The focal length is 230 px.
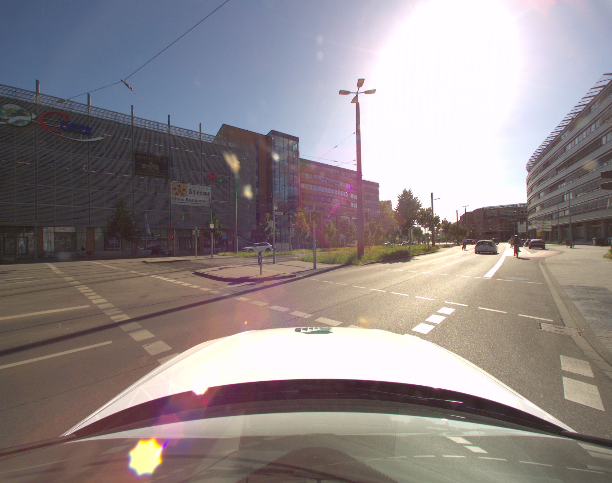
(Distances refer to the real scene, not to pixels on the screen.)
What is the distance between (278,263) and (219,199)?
36.8 metres

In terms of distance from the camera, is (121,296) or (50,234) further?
(50,234)

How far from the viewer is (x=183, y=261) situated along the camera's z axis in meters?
20.1

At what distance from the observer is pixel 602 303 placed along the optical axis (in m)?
5.28

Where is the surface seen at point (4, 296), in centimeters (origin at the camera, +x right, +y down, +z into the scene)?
(-891, 163, 667)

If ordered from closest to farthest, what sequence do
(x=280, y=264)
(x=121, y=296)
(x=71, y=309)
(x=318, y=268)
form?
(x=71, y=309)
(x=121, y=296)
(x=318, y=268)
(x=280, y=264)

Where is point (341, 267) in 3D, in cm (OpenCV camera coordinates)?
(176, 151, 1286)

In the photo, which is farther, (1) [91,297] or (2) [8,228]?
(2) [8,228]

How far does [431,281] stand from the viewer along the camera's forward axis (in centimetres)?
846

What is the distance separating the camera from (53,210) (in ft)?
109

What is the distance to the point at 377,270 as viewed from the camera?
11522 mm

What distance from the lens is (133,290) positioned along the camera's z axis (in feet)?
23.7

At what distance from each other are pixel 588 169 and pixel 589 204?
19.6 ft

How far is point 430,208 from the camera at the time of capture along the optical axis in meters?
32.2

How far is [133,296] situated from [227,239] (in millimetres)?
43267

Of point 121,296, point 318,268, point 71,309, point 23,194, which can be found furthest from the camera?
point 23,194

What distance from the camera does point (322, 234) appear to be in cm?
6947

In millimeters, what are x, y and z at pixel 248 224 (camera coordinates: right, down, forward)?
(-13455, -3410, 49959)

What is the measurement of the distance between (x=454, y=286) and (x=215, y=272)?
31.3ft

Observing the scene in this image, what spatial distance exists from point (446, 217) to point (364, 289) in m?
53.1

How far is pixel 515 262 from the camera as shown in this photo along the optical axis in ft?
47.9

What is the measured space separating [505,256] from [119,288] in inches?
994

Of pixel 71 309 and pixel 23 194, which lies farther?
pixel 23 194
